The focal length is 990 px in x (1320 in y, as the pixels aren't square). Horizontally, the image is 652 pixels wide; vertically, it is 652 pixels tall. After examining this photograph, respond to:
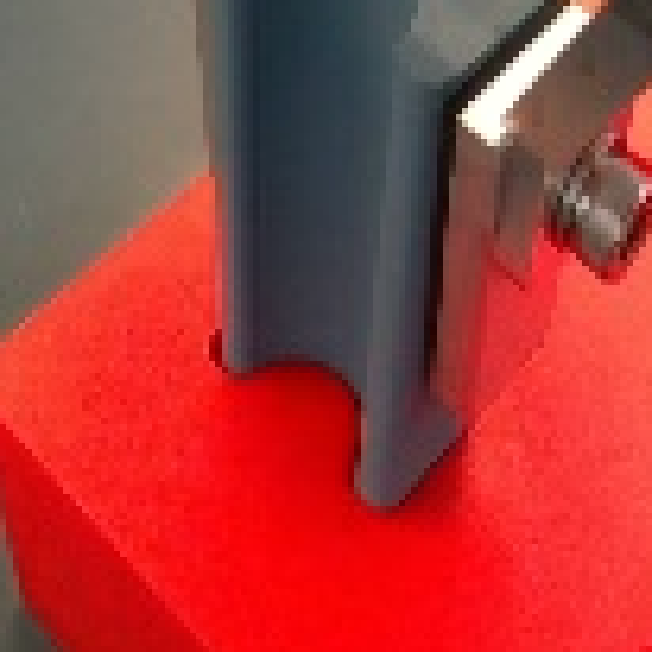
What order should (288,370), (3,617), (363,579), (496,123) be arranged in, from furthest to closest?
(3,617) > (288,370) > (363,579) > (496,123)

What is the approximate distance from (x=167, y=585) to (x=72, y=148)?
16.1 cm

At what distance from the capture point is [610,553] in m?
0.150

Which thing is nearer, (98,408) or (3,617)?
(98,408)

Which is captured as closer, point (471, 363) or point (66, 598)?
point (471, 363)

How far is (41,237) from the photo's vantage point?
0.263 meters

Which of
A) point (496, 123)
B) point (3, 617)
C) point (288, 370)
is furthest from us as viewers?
point (3, 617)

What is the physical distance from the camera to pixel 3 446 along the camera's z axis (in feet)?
0.552

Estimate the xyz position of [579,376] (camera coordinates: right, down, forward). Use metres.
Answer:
(0.044, 0.007, 0.171)

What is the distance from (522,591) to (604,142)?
5.6 cm

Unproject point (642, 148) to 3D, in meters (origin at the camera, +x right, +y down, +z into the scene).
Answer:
(0.065, -0.027, 0.207)

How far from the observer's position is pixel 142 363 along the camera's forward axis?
0.169m

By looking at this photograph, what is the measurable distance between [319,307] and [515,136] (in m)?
0.055

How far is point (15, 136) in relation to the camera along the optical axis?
0.286 m

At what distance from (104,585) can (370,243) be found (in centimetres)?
6.1

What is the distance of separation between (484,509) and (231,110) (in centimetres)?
6.0

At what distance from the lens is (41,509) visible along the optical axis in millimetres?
168

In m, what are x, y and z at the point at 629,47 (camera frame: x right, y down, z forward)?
(0.035, -0.024, 0.116)

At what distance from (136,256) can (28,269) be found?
0.084 metres

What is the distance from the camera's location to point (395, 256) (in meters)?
0.125

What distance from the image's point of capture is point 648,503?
15.6cm

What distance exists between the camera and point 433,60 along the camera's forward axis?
0.113m
